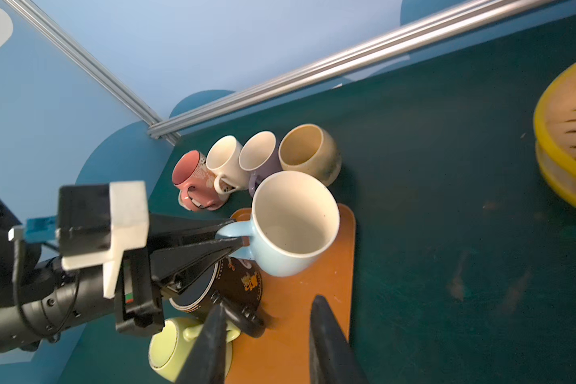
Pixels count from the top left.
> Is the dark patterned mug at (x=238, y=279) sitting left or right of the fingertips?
left
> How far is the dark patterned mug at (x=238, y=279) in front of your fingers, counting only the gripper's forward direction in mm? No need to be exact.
237
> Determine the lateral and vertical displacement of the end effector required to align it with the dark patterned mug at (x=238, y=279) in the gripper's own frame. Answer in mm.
left: 25, down: 243
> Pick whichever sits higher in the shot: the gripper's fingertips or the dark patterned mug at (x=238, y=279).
the dark patterned mug at (x=238, y=279)
